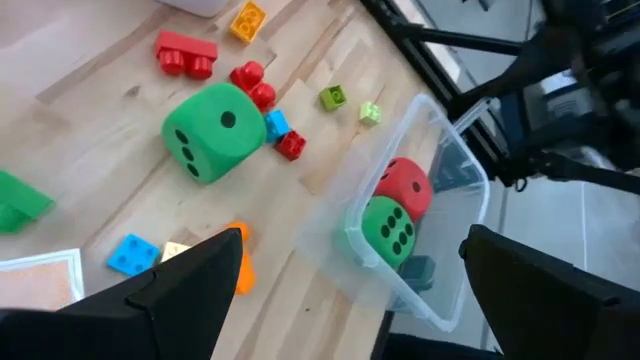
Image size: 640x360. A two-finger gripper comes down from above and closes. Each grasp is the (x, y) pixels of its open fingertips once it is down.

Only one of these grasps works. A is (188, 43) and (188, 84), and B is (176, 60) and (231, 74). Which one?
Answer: A

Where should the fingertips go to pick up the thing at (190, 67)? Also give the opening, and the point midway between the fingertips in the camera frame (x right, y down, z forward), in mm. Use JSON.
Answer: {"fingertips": [[145, 36], [219, 74]], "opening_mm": 89, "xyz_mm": [-165, -151, 385]}

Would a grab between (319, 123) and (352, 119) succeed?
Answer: No

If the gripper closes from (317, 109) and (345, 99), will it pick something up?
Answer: Yes

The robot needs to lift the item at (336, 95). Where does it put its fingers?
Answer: [[324, 83], [336, 117]]

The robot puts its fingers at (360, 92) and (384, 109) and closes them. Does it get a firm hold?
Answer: No

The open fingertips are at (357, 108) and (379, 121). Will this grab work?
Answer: Yes

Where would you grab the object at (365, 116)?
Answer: [[353, 106], [383, 125]]

